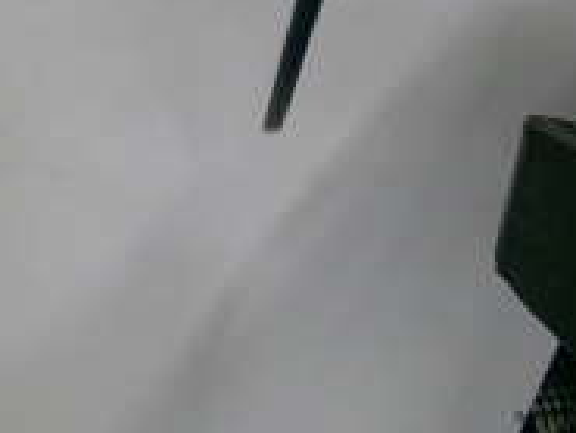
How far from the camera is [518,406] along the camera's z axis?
0.21 meters

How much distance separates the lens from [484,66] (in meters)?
0.29

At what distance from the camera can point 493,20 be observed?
1.021ft

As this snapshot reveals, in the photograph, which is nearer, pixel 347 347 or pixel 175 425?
pixel 175 425

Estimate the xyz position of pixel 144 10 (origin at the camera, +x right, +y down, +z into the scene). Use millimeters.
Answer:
(-57, -81, 260)

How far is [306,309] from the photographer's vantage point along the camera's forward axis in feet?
0.68

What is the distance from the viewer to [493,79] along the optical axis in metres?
0.29

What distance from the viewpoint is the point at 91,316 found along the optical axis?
0.614ft

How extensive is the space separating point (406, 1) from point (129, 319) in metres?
0.19

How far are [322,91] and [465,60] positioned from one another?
70 millimetres

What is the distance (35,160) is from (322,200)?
0.314ft

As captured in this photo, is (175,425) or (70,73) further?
(70,73)

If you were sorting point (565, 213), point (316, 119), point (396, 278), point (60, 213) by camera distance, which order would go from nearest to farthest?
point (565, 213), point (60, 213), point (396, 278), point (316, 119)

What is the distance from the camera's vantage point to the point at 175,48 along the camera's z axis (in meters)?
0.25

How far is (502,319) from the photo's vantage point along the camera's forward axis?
0.23 metres

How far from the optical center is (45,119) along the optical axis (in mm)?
219

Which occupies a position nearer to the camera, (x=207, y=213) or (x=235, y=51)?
(x=207, y=213)

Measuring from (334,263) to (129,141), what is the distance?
79 mm

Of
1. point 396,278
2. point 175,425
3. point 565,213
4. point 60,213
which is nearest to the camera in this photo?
point 565,213

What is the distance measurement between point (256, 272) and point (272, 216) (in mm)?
22

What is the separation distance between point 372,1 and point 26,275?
19.1 centimetres

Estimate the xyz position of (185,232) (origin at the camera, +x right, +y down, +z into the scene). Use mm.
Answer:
(-33, 5, 211)

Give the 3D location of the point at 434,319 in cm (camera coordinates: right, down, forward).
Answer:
(4.4, 3.2, 21.8)
